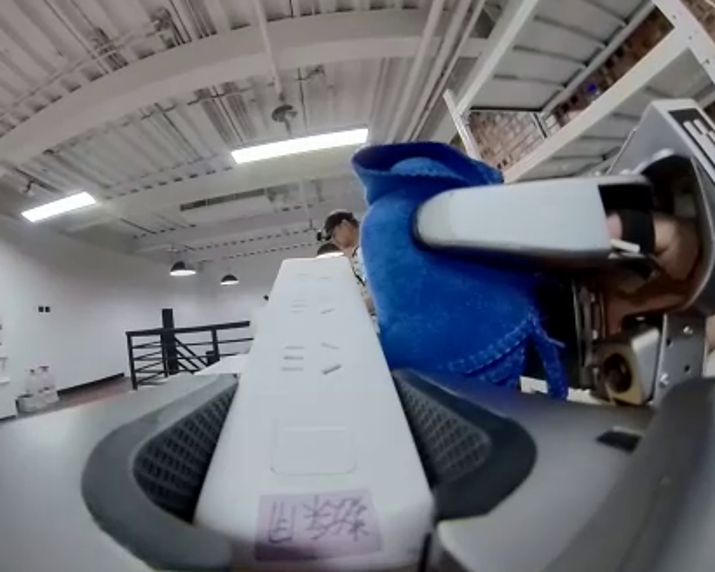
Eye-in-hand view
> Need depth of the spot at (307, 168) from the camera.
281.0 cm
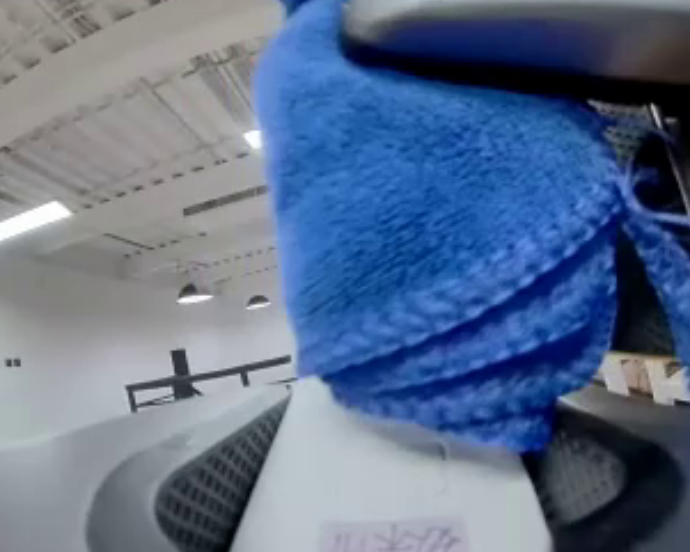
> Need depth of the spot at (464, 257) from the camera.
6.6 cm
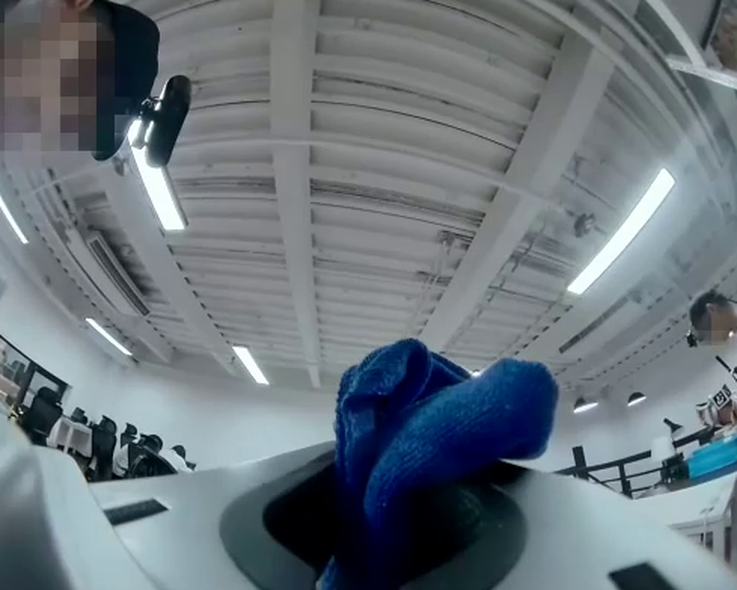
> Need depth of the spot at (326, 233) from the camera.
192.8 cm
